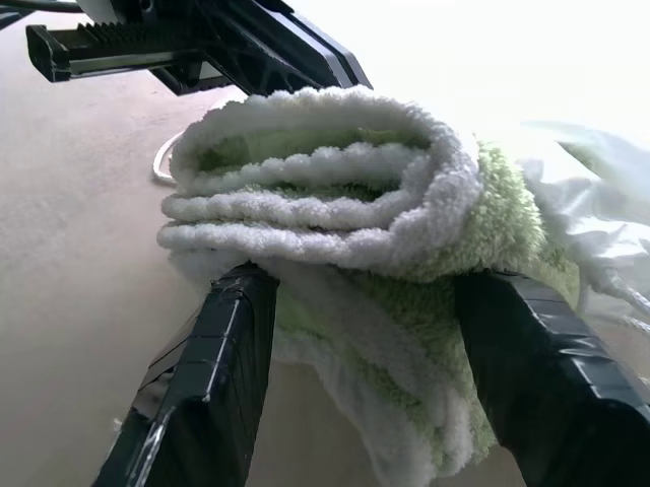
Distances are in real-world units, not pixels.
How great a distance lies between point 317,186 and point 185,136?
4.3 cm

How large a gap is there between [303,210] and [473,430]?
0.07 meters

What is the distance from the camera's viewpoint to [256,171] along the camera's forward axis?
0.09 metres

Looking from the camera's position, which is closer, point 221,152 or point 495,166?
point 495,166

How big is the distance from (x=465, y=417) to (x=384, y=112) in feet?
0.23

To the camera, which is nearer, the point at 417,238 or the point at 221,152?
the point at 417,238

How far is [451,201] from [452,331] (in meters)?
0.03

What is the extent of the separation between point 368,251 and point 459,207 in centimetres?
1.8

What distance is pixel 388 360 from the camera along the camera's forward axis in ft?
0.29

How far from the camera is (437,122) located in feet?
0.23

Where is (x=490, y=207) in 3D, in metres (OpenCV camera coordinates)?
(0.031, -0.006, 0.072)

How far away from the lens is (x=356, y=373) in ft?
0.31

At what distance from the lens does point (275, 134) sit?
94 mm

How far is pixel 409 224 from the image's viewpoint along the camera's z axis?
70mm

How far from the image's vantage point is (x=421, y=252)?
72 millimetres

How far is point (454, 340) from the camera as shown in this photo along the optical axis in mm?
88

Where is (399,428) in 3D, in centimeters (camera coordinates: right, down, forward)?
(1.8, 4.2, 9.0)

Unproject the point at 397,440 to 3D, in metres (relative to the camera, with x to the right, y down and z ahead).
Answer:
(0.018, 0.045, 0.090)

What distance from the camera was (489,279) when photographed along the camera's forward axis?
0.254 feet
